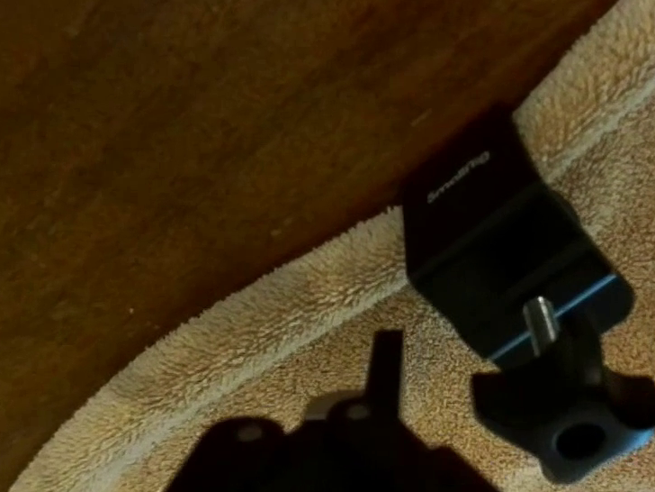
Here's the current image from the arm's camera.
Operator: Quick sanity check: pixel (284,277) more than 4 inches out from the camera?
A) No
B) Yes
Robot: B
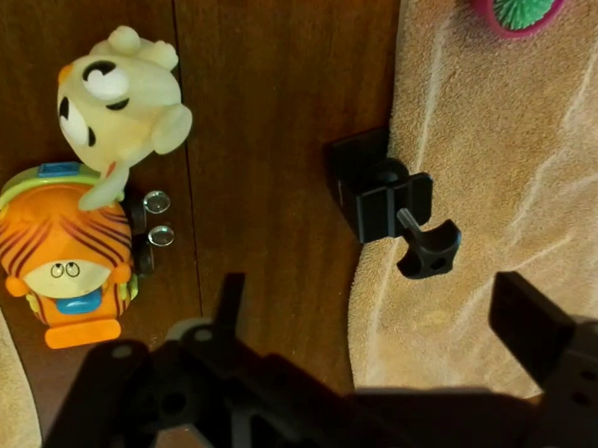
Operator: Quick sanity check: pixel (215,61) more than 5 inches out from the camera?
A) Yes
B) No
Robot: A
